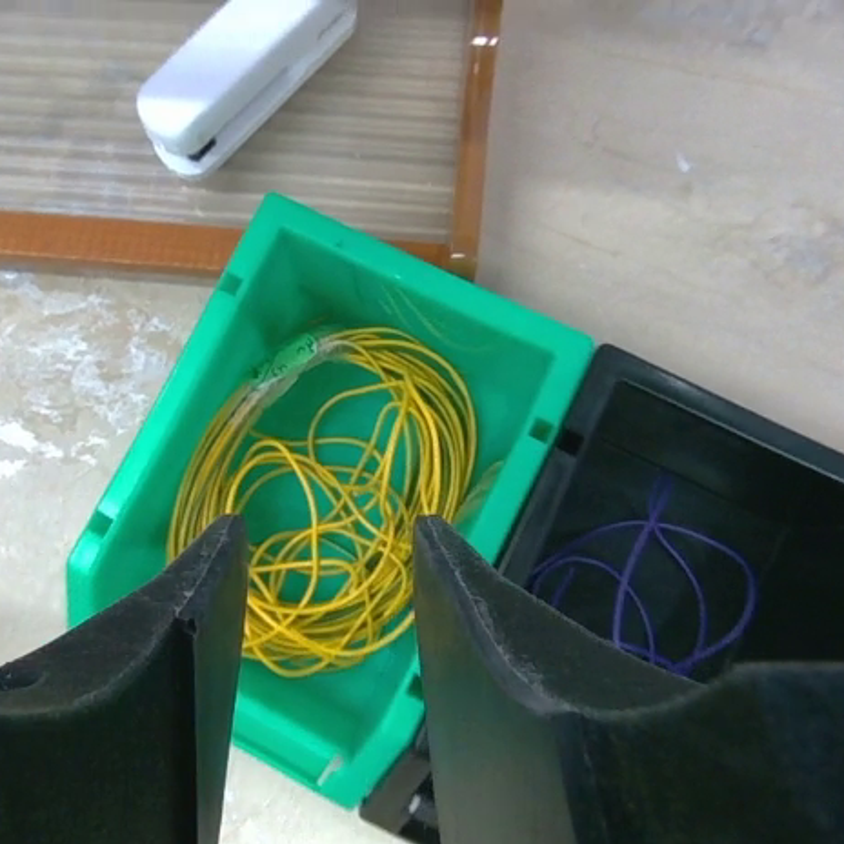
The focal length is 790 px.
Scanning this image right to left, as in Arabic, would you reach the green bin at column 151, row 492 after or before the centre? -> After
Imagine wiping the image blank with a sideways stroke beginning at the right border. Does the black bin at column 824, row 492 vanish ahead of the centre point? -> Yes
